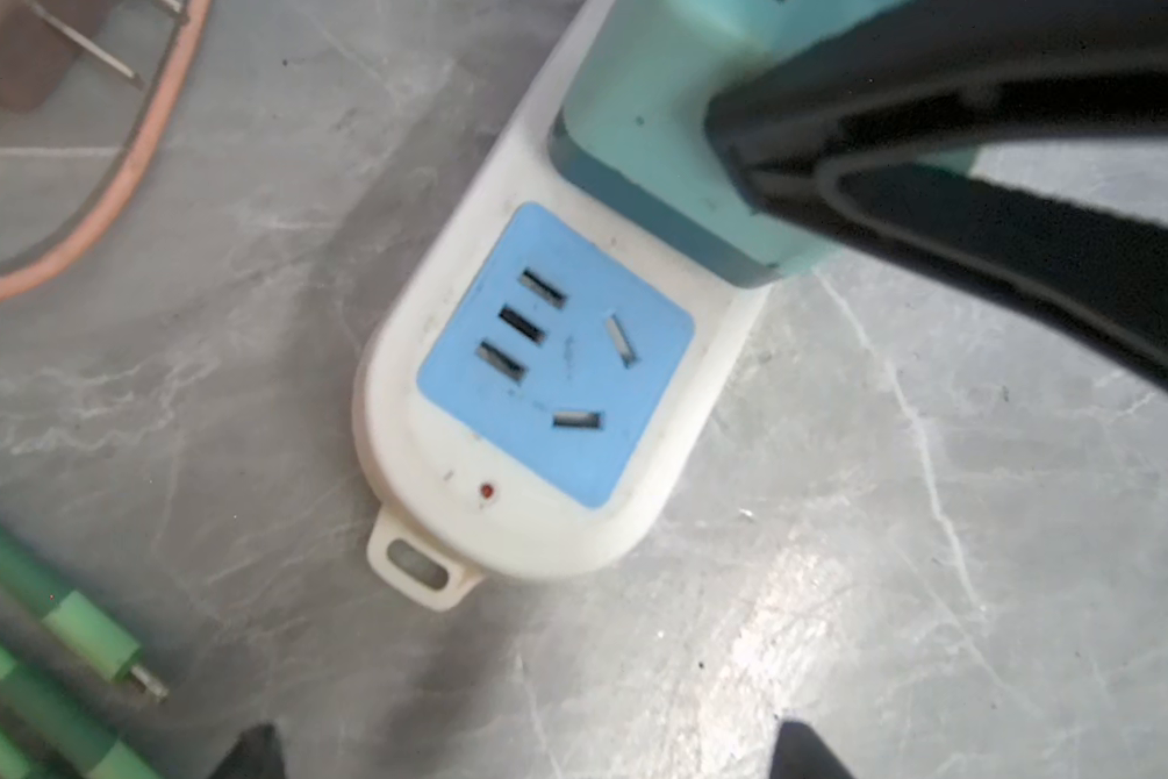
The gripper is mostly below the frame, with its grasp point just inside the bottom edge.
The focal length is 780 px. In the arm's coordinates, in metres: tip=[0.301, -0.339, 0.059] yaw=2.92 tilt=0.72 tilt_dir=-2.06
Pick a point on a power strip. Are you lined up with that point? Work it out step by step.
Power strip: at (524, 504)
Spot straight below the gripper: (479, 687)
Error right in the image ~ 0.002 m
Error up in the image ~ 0.029 m
Image right, in the arm's axes = (cos(yaw), sin(yaw)) = (cos(2.92), sin(2.92)) = (-0.976, 0.220)
Image up, in the arm's axes = (-sin(yaw), cos(yaw)) = (-0.220, -0.976)
Move = error right * image right + error up * image up = 0.002 * (-0.976, 0.220) + 0.029 * (-0.220, -0.976) = (-0.008, -0.028) m
New position = tip + move = (0.301, -0.339) + (-0.008, -0.028) = (0.293, -0.367) m
Length of the move = sqrt((-0.008)**2 + (-0.028)**2) = 0.029 m
Lined up (within 0.02 m)? 0.029 >= 0.02, so no
